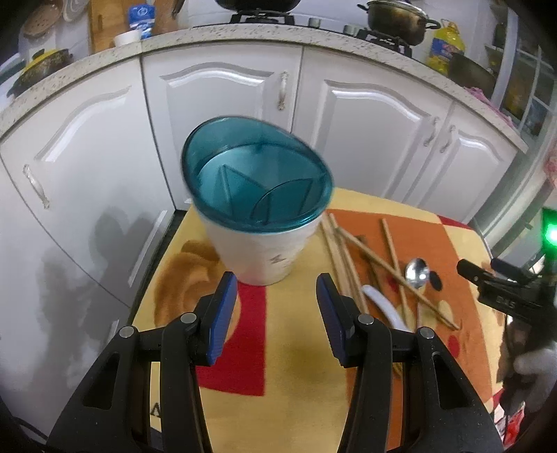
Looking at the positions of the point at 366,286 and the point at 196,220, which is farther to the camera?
the point at 196,220

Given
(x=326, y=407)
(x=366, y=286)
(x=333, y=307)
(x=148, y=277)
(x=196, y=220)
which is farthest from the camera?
(x=148, y=277)

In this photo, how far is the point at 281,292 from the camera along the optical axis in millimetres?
228

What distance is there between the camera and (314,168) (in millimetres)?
188

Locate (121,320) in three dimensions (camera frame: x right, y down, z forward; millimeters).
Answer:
(-498, 297, 514)

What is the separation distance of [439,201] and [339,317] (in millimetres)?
854

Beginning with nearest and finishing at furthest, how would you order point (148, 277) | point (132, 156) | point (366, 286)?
1. point (366, 286)
2. point (132, 156)
3. point (148, 277)

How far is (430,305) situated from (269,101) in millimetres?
557

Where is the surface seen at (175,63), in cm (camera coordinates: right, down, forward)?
(-26.7, -43.8, 40.0)

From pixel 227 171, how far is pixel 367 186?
588 mm

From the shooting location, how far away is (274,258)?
0.17 meters

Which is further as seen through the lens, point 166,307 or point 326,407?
point 166,307

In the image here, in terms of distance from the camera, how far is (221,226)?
5.46 inches

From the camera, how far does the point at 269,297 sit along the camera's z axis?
22.4 cm

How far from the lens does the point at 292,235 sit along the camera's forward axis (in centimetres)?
15.0

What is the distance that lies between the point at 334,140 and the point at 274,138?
42.7 cm

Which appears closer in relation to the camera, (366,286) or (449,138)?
(366,286)

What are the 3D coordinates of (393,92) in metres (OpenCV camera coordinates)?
(0.305, -0.350, 0.411)

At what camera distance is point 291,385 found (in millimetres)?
165

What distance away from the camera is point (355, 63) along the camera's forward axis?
374mm

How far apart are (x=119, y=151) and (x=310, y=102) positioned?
52.7cm

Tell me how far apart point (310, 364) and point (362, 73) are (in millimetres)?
582

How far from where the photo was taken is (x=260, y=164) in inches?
8.51
